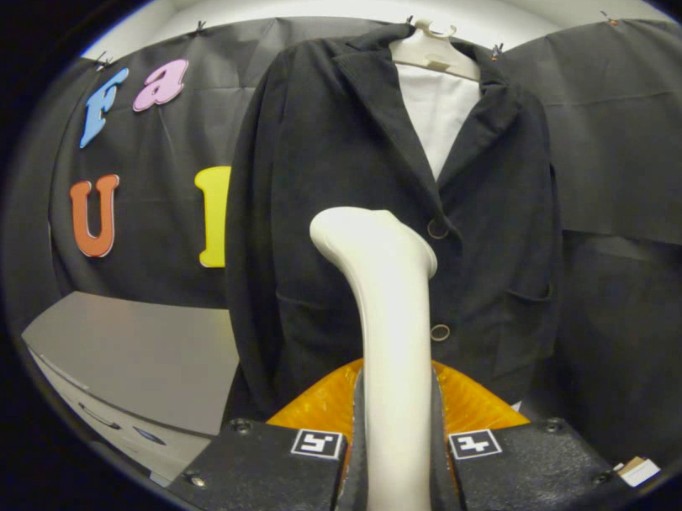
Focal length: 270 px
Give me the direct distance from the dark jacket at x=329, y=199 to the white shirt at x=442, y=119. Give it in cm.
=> 17.1 centimeters
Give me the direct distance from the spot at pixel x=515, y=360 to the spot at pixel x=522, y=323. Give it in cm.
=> 6.5 centimeters
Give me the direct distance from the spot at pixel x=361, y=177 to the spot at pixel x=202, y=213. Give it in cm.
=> 62.2 centimeters
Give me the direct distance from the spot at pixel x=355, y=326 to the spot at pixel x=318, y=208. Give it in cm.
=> 13.4 centimeters
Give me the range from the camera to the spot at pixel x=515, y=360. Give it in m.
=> 0.282 meters
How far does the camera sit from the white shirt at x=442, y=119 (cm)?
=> 25.6 centimeters
